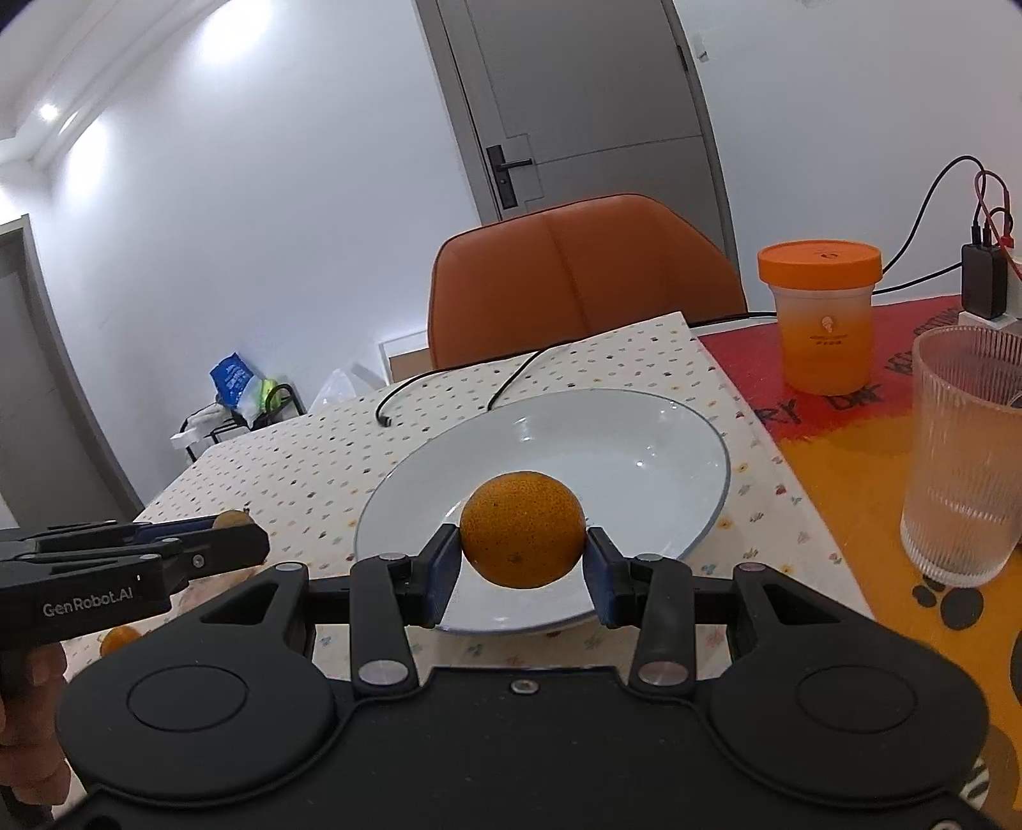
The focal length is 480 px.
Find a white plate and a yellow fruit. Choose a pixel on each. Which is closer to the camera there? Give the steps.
White plate: at (647, 468), depth ~ 28.5 cm
Yellow fruit: at (523, 523), depth ~ 12.6 cm
Compare the depths: 12.6 < 28.5
Closer: yellow fruit
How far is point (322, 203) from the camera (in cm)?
160.9
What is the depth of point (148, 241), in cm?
165.5
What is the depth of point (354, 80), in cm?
137.7
